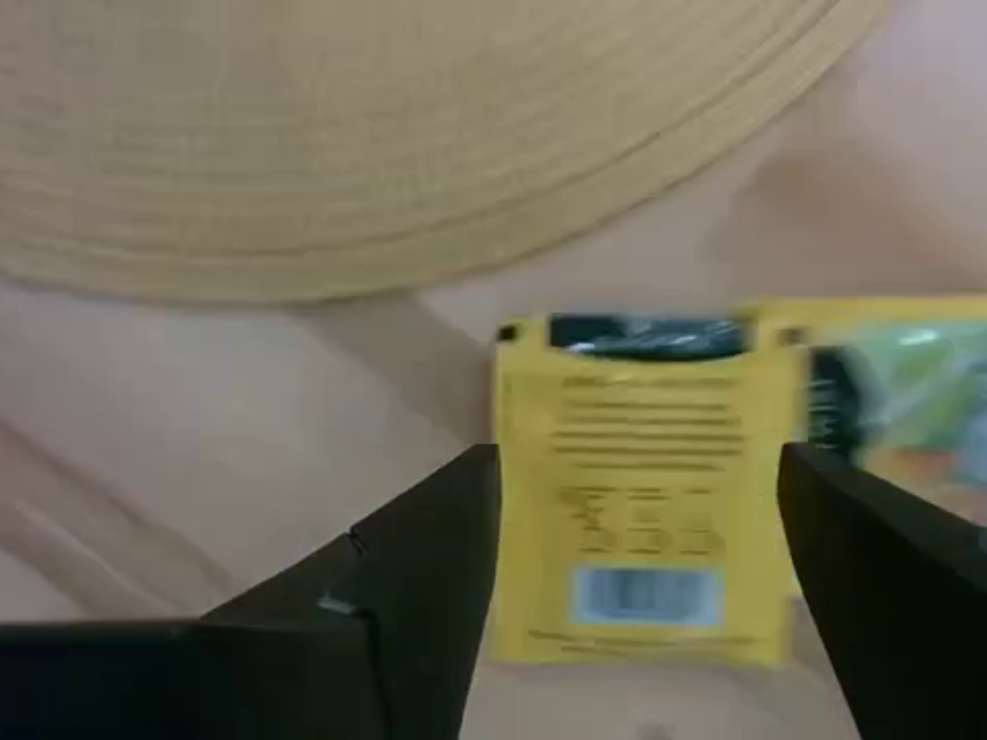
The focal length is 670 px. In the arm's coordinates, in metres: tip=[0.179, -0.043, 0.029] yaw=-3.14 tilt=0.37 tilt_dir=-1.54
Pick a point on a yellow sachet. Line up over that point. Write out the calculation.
Yellow sachet: pixel (648, 494)
Where the gripper would land: (641, 454)
Error right in the picture ≈ 0.002 m
Error up in the picture ≈ -0.008 m
Picture right, in the arm's axes = (cos(yaw), sin(yaw)) = (cos(-3.14), sin(-3.14)) = (-1.000, -0.002)
Picture up, in the arm's axes = (-sin(yaw), cos(yaw)) = (0.002, -1.000)
Move = error right × picture right + error up × picture up = 0.002 × (-1.000, -0.002) + (-0.008) × (0.002, -1.000) = (-0.002, 0.008) m
Goal = tip + move = (0.179, -0.043) + (-0.002, 0.008) = (0.177, -0.035) m
Distance to move = √((-0.002)² + 0.008²) = 0.008 m
Already lined up (within 0.02 m)? 0.008 < 0.02, so yes
